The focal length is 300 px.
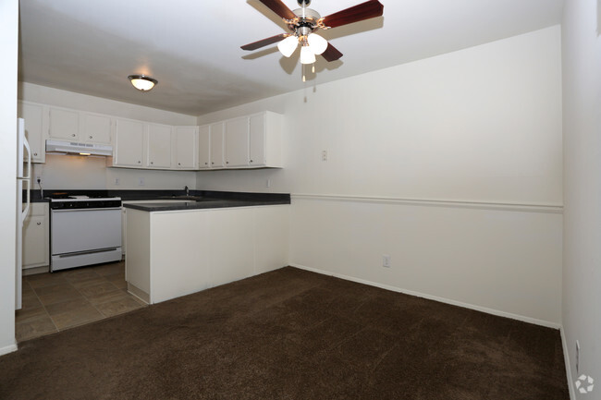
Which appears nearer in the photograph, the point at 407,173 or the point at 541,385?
the point at 541,385

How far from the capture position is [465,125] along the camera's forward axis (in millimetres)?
2783

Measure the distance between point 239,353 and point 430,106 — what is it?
109 inches

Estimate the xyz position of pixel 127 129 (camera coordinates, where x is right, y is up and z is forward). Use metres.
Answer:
(-2.65, 1.07, 4.61)

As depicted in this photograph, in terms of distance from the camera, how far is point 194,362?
75.0 inches

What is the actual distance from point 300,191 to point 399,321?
7.01 ft

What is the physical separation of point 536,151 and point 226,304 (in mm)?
2990

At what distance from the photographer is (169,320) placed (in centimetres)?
250

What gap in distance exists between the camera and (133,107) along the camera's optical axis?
489 centimetres

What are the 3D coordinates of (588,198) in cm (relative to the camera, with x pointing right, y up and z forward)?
(122, 1, 128)

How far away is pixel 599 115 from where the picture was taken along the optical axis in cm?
104

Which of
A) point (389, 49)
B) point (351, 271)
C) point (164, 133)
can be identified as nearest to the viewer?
point (389, 49)

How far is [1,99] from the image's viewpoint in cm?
187

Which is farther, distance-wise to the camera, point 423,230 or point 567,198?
point 423,230

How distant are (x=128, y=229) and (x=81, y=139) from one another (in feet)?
6.51

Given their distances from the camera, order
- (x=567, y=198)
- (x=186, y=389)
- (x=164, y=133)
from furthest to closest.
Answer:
(x=164, y=133)
(x=567, y=198)
(x=186, y=389)

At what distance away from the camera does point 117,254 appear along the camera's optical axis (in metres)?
4.36

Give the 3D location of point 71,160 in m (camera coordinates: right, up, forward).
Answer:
(-3.32, 0.58, 4.38)

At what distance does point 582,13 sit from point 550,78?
1.16 m

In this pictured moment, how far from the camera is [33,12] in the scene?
2303mm

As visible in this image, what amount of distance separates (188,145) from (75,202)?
6.29 feet

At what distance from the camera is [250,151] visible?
4293mm
